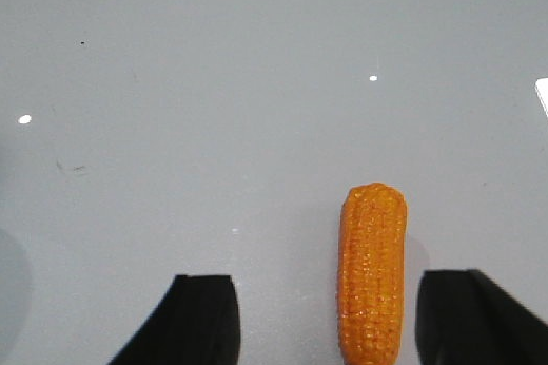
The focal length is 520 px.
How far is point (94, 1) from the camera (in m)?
0.690
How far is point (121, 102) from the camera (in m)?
0.531
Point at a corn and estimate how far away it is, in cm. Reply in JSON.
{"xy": [375, 208], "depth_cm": 35.2}
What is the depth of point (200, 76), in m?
0.550
